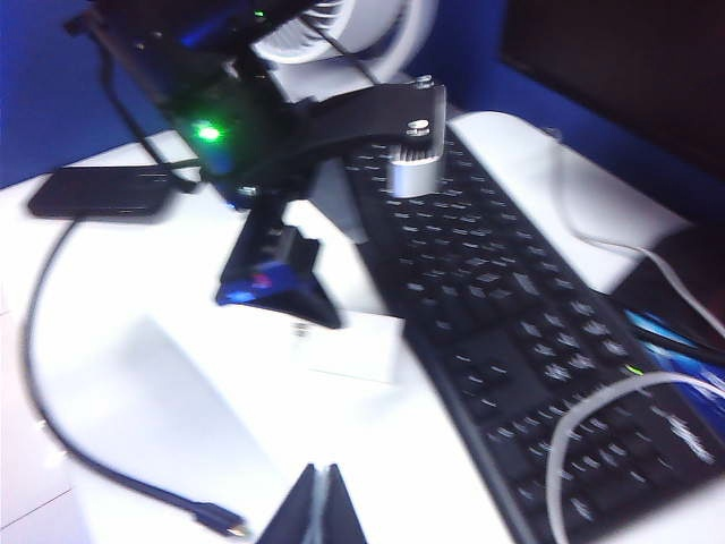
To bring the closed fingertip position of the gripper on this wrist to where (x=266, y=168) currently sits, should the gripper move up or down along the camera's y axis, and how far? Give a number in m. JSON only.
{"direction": "up", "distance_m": 0.088}

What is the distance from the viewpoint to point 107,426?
15.93 inches

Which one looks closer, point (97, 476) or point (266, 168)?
point (266, 168)

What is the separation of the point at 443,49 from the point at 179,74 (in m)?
0.563

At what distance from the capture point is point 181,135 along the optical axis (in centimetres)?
25.7

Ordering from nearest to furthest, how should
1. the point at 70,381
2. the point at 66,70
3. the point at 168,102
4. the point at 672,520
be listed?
the point at 168,102
the point at 672,520
the point at 70,381
the point at 66,70

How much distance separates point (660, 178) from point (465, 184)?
0.208 meters

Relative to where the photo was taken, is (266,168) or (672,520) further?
(672,520)

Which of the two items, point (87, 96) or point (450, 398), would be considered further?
point (87, 96)

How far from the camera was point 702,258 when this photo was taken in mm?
460

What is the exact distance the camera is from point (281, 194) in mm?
268

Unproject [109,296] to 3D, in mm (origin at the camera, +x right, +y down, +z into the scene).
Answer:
(-250, 25, 498)

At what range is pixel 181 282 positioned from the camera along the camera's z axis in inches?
18.85

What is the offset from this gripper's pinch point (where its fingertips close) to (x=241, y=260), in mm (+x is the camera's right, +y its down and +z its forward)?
(-52, -42, 150)

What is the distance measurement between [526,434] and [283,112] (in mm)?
256

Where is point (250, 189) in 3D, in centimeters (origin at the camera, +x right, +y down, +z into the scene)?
(-6.0, -4.1, 26.3)

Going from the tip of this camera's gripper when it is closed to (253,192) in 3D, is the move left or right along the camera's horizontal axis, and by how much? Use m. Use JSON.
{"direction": "left", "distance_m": 0.050}

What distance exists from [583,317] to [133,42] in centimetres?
34.7

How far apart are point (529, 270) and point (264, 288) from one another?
0.858ft

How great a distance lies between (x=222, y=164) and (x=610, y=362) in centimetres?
29.7

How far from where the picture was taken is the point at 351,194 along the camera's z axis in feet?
1.710

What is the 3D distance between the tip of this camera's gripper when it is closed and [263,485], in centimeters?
29.8

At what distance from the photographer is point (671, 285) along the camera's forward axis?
1.449 ft

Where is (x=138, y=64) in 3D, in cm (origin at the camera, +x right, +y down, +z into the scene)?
(-10.3, -9.3, 23.3)

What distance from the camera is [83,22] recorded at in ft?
0.763

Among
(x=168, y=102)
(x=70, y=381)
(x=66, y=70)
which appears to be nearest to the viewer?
(x=168, y=102)

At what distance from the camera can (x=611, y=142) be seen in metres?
0.565
